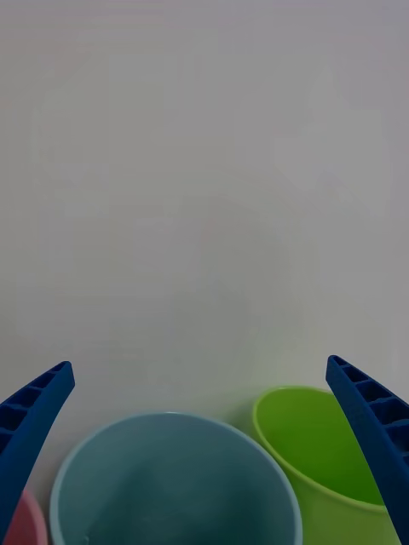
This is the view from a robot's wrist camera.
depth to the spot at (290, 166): 31.9 cm
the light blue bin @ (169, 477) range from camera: 29.8 cm
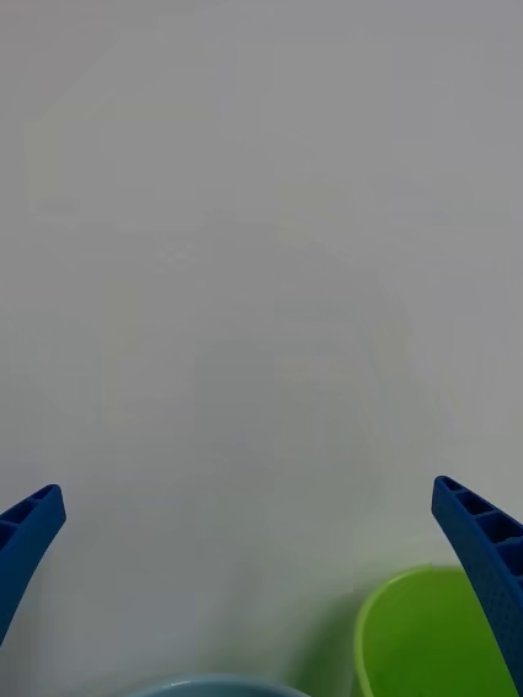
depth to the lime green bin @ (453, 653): 30.9 cm
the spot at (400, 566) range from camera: 30.3 cm
